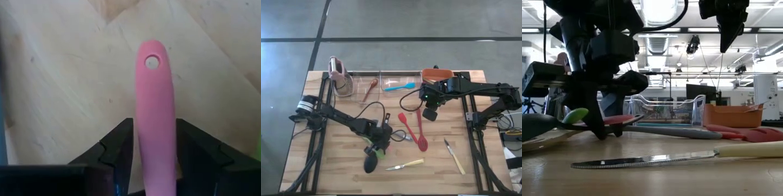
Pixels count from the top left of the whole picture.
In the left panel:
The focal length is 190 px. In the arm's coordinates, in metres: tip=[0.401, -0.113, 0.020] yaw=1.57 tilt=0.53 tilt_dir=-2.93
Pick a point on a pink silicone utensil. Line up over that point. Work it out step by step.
Pink silicone utensil: pixel (153, 103)
Going straight down, the gripper lands at: (155, 126)
Gap right in the picture ≈ 0.000 m
Gap up in the picture ≈ 0.010 m
Picture right, in the arm's axes = (cos(yaw), sin(yaw)) = (cos(1.57), sin(1.57)) = (0.001, 1.000)
Picture up, in the arm's axes = (-sin(yaw), cos(yaw)) = (-1.000, 0.001)
Move = gap right × picture right + gap up × picture up = 0.000 × (0.001, 1.000) + 0.010 × (-1.000, 0.001) = (-0.010, 0.000) m
New position = tip + move = (0.401, -0.113) + (-0.010, 0.000) = (0.391, -0.113) m
Length of the move = √((-0.010)² + 0.000²) = 0.010 m
Lined up already (within 0.02 m)? 0.010 < 0.02, so yes
